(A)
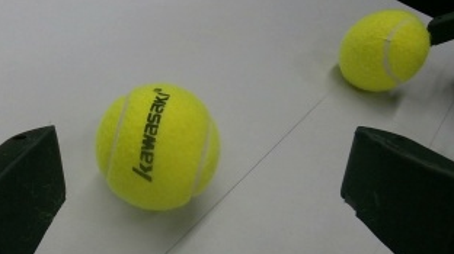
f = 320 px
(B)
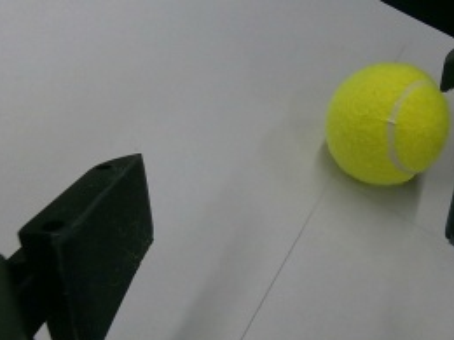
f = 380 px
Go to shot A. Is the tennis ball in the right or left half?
left

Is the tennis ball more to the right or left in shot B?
right

